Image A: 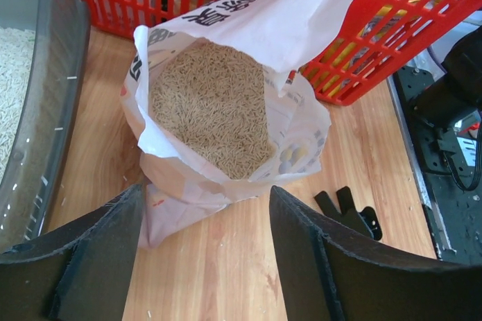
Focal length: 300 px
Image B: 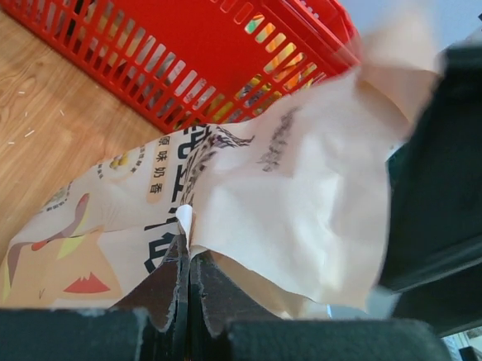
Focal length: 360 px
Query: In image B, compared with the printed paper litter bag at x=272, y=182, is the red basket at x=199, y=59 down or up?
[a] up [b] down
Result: a
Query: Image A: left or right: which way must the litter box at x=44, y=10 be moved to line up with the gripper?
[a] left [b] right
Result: b
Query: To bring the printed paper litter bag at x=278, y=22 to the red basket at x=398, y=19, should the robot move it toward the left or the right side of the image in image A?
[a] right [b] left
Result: a
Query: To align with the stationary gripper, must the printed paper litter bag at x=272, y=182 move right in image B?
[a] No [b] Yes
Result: a
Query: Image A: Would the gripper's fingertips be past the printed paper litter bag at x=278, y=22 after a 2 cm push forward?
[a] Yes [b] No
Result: b
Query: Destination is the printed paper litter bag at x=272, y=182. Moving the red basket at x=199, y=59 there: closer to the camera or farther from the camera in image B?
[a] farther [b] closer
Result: b
